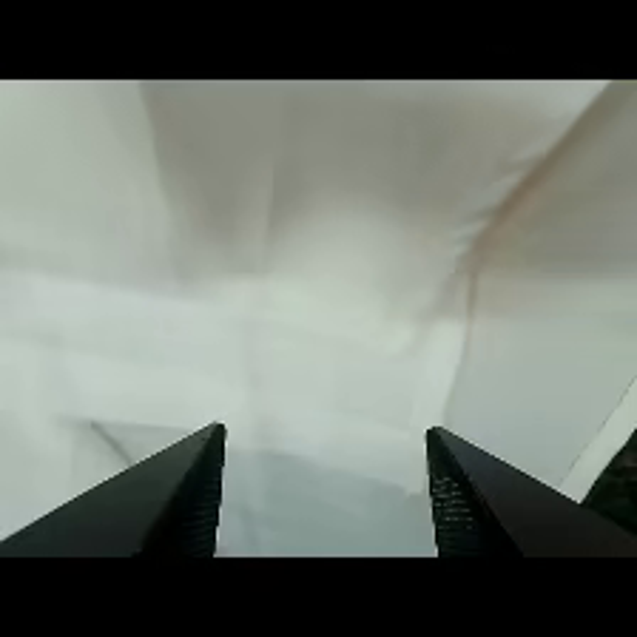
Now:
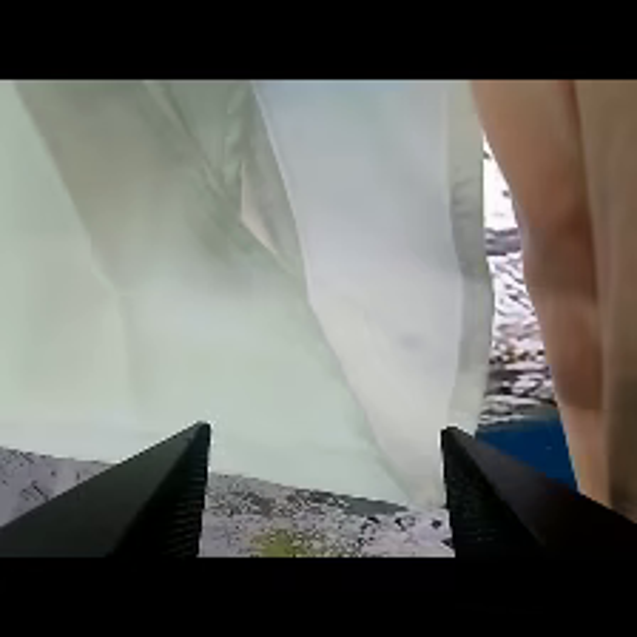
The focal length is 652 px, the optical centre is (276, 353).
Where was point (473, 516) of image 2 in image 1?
on the gripper
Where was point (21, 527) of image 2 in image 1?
on the gripper
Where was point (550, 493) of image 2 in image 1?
on the gripper
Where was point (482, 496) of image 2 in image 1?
on the gripper
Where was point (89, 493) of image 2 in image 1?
on the gripper
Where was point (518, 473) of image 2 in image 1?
on the gripper
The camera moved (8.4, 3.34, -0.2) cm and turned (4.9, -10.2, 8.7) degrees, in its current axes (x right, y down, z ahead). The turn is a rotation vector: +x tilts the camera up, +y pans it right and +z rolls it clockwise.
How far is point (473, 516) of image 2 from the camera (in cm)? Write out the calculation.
Match in image 1: it moves with the camera, so can't triangulate
Depth by eye ~ 13.8 cm
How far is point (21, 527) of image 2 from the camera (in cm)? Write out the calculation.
Match in image 1: it moves with the camera, so can't triangulate
Depth by eye ~ 11.0 cm
